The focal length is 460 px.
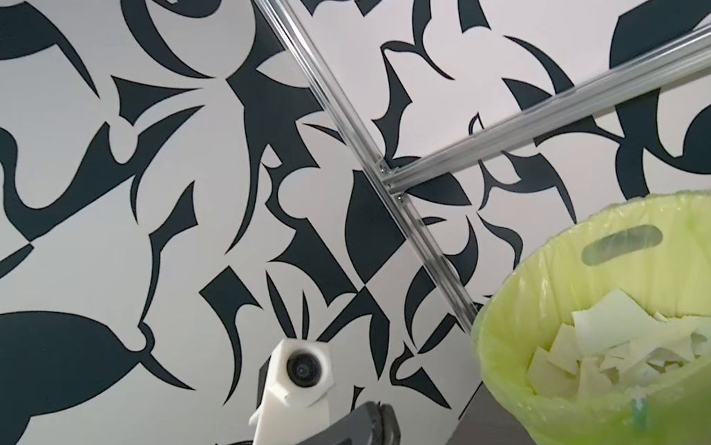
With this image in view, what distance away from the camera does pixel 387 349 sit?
837mm

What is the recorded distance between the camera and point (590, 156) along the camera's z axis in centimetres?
58.1

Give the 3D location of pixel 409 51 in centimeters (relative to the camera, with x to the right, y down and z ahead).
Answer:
(8.5, -23.5, 69.6)

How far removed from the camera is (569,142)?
0.592 metres

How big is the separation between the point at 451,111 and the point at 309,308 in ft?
1.213

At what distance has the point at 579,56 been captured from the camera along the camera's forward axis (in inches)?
20.31

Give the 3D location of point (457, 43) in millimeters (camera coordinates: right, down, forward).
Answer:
(141, -225, 626)

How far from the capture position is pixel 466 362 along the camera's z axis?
920mm

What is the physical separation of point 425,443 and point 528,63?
652 mm

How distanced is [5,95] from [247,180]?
28.3 cm

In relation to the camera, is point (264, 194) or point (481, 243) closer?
point (264, 194)

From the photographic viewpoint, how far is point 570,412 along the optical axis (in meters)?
0.306

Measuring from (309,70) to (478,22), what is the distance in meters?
0.329

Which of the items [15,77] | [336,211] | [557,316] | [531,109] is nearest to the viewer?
[557,316]

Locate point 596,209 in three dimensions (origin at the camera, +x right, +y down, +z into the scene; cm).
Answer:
(34.4, -1.8, 61.3)

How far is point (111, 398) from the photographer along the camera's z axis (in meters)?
0.636

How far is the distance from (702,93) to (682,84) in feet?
0.073

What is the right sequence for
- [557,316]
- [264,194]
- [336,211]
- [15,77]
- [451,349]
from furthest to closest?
[451,349], [336,211], [264,194], [15,77], [557,316]

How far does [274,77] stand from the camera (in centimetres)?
80.0

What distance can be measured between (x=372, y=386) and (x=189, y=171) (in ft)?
1.434

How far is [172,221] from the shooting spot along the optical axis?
69.8 centimetres

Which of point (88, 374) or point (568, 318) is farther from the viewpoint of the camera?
point (88, 374)

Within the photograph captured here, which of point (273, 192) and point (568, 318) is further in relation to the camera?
point (273, 192)
